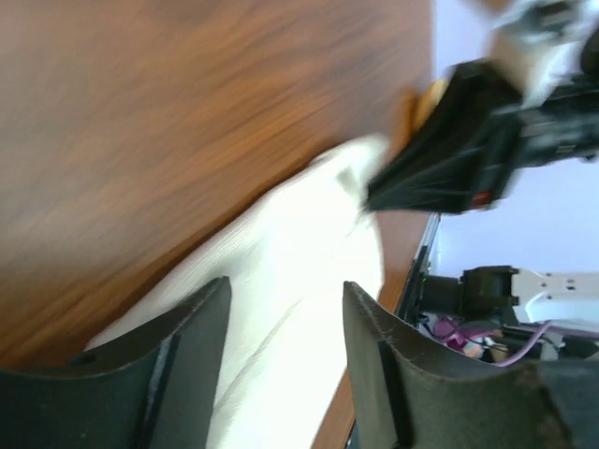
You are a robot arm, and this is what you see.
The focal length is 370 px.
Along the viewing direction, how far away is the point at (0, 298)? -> The camera is separated from the point at (0, 298) by 82 millimeters.
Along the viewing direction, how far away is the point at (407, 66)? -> The camera is separated from the point at (407, 66) by 448 millimeters.
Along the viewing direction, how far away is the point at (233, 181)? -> The camera is separated from the point at (233, 181) by 155 millimeters.
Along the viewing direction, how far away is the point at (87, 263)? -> The camera is separated from the point at (87, 263) by 100 millimeters.
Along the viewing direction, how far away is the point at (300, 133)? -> The camera is separated from the point at (300, 133) by 207 millimeters.
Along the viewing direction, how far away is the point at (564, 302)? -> The camera is separated from the point at (564, 302) by 456 millimeters.
